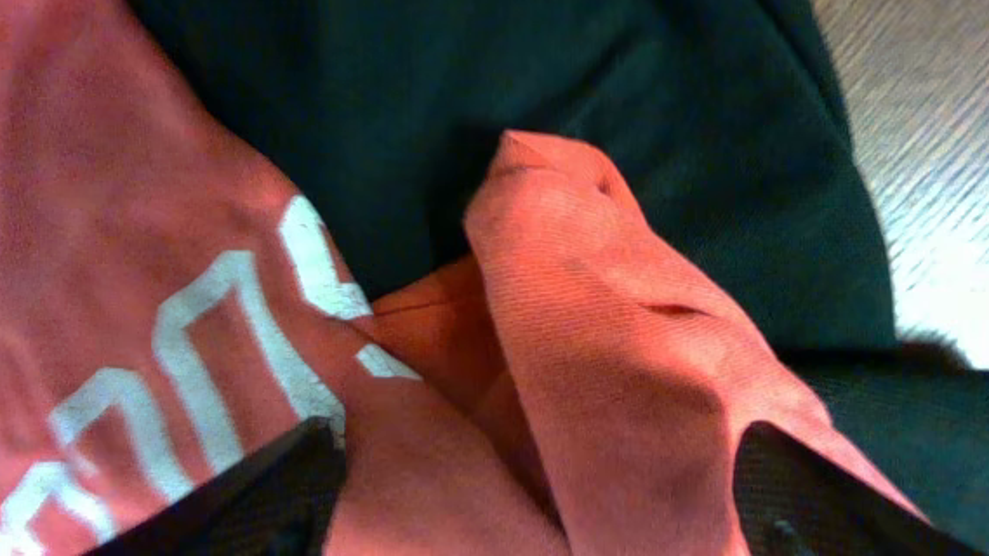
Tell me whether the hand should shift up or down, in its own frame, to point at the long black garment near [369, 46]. up
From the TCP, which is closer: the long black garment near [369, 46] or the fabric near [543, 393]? fabric
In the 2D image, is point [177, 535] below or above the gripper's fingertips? below
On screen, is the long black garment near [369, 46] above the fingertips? yes
